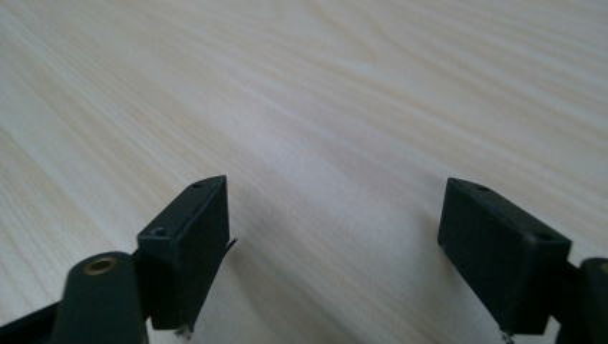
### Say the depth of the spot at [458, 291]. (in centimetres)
Approx. 9.9 centimetres

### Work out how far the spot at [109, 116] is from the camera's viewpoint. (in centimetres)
Approx. 14.0 centimetres

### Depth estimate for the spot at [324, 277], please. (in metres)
Approx. 0.103 metres

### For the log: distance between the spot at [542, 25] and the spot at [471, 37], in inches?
Approx. 1.4 inches

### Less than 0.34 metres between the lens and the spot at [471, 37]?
Yes

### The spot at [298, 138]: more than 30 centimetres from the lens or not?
No

